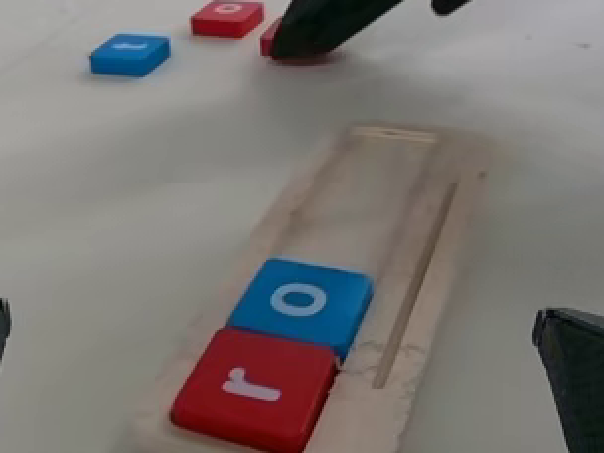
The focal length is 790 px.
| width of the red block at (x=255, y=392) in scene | 0.031 m. |
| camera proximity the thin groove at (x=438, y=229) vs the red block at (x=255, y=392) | The red block. |
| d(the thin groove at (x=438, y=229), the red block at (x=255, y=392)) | 0.095 m. |
